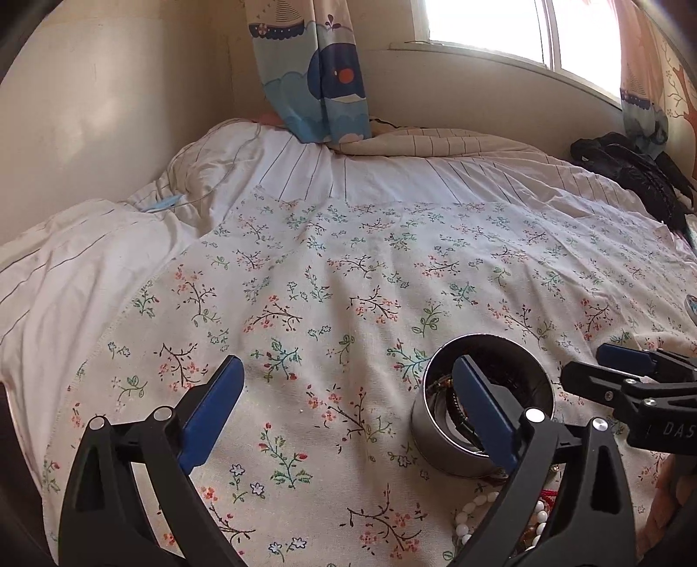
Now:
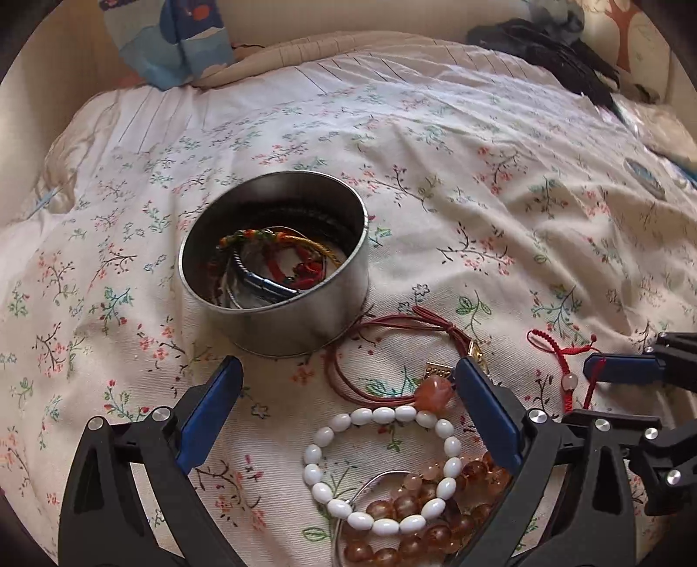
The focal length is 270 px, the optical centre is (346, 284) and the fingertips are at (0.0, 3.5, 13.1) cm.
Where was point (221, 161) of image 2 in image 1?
[380, 253]
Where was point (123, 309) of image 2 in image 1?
[293, 366]
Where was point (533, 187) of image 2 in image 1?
[613, 338]
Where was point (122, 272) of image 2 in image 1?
[290, 330]
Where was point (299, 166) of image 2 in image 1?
[454, 286]
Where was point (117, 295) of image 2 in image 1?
[287, 351]
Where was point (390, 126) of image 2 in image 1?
[522, 265]
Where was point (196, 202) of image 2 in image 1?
[366, 291]
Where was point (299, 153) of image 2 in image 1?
[453, 273]
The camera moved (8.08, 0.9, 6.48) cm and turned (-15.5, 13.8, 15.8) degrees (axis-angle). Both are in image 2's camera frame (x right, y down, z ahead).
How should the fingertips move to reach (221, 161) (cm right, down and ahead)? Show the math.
Match in image 1: (380, 253)
Lens distortion: too large to triangulate
Depth by eye ≈ 26.2 cm
Right of the camera ≈ -14.3 cm
Down from the camera ≈ -14.1 cm
Offset = (right, down, depth) - fingertips = (-14.3, -14.1, 26.2) - (0.0, 3.5, 13.1) = (-14.3, -17.6, 13.1) cm
If I closed now, would that point be between the fingertips? no
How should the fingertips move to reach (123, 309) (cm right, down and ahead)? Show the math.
Match in image 1: (293, 366)
Lens distortion: too large to triangulate
Depth by eye ≈ 14.7 cm
Right of the camera ≈ -16.3 cm
Down from the camera ≈ 1.9 cm
Offset = (right, down, depth) - fingertips = (-16.3, 1.9, 14.7) - (0.0, 3.5, 13.1) = (-16.3, -1.6, 1.6) cm
If I closed now, would that point be between the fingertips? no
